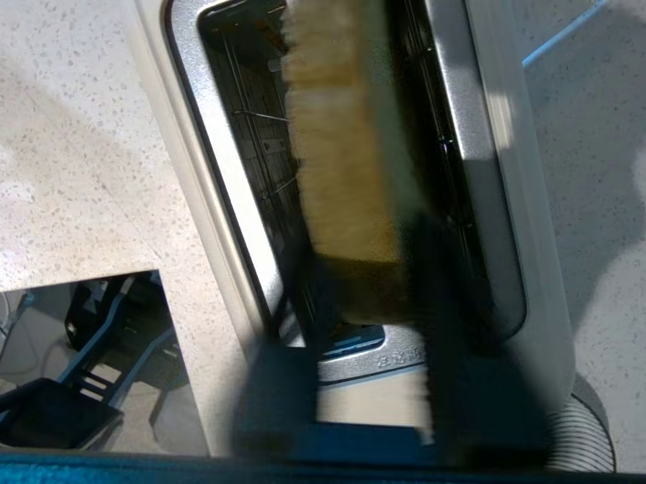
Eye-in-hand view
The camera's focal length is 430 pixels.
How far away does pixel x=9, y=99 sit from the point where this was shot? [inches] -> 12 inches.
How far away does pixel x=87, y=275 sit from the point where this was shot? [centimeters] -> 34 centimeters.
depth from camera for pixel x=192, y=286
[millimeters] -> 332 millimeters.
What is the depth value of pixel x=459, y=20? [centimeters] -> 13 centimeters.
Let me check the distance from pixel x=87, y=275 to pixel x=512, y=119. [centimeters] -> 32 centimeters.
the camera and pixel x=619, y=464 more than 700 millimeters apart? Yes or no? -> No.
